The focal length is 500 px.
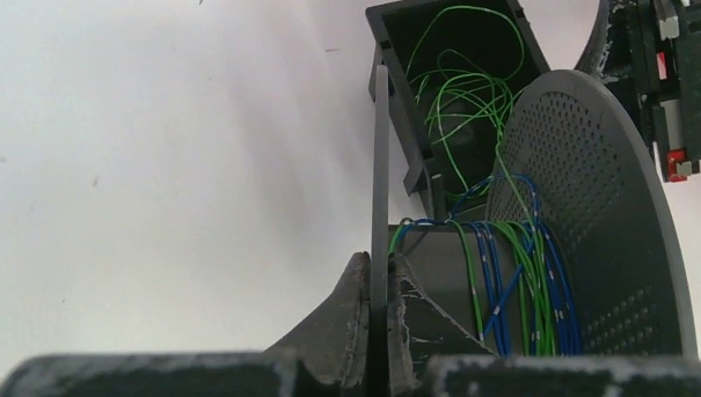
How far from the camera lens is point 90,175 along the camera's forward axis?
1.336ft

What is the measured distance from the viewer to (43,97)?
42.5cm

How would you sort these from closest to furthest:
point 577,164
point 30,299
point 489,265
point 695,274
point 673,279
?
point 673,279 → point 577,164 → point 489,265 → point 30,299 → point 695,274

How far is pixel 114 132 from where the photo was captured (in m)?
0.42

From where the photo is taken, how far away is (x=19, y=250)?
0.39 metres

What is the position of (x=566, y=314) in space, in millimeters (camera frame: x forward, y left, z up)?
(160, -72, -39)

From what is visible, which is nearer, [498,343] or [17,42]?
[498,343]

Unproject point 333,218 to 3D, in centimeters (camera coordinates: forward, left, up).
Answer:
(40.7, 1.3, -1.6)

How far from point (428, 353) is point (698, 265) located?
1.452 feet

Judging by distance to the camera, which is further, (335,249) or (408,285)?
(335,249)

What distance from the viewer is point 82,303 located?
1.239 feet

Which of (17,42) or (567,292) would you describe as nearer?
(567,292)

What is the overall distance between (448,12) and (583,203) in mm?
278

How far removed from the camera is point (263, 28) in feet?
1.50

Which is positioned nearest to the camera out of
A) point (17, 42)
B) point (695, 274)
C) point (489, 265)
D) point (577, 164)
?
point (577, 164)

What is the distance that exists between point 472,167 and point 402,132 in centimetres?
6.6

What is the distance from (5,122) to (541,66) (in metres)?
0.42

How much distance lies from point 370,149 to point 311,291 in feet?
0.42

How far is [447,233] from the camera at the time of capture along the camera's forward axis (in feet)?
0.62

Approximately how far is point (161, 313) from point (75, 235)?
9.0 centimetres

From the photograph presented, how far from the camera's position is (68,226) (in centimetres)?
39.4

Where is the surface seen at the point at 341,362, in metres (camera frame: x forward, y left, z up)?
(0.072, 0.001, -0.024)

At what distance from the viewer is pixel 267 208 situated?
40.6 centimetres
